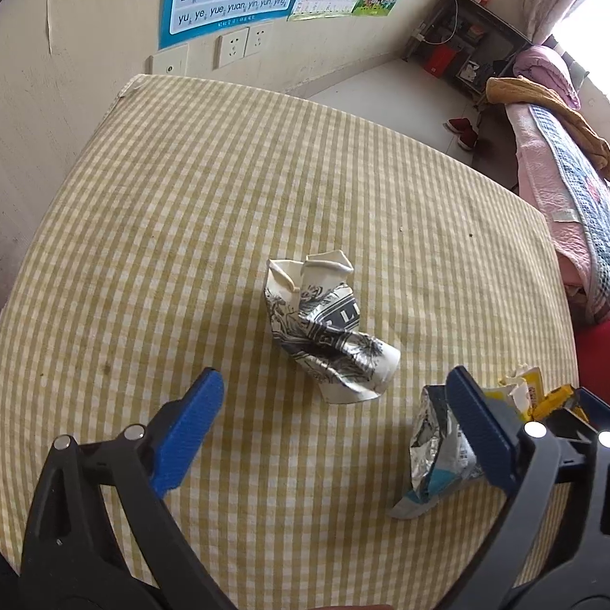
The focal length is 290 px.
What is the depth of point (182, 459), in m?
0.07
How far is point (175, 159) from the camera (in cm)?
17.8
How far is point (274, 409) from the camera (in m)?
0.14
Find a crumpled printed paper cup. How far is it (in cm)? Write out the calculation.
Location: (325, 324)
Edges: (289, 259), (366, 401)
Span in pixels = √((366 - 289)² + (401 - 259)²) = 162 px
Physical span ≈ 7.9 cm
Distance = focal length × physical span / span in pixels = 290 × 7.9 / 162 = 14.1 cm
